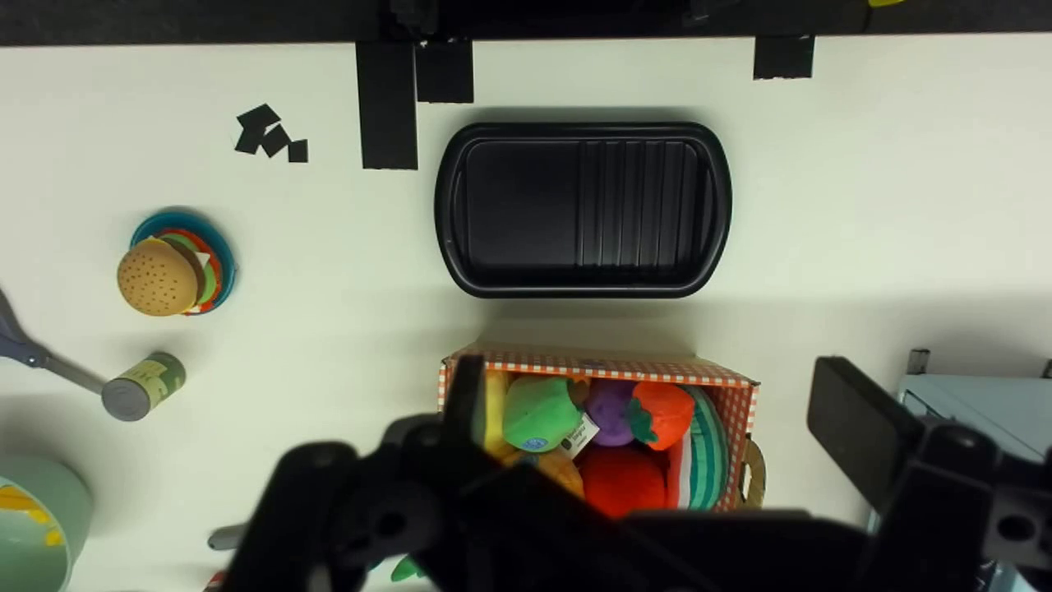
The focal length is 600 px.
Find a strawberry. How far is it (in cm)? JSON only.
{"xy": [664, 413], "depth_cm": 47.4}
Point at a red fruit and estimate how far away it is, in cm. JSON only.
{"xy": [621, 479], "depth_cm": 52.1}
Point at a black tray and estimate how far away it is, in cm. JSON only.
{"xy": [522, 206], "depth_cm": 54.3}
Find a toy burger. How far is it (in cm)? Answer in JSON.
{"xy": [161, 275], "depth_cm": 51.2}
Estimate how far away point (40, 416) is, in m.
0.62
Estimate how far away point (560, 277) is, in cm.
55.7
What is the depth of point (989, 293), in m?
0.56
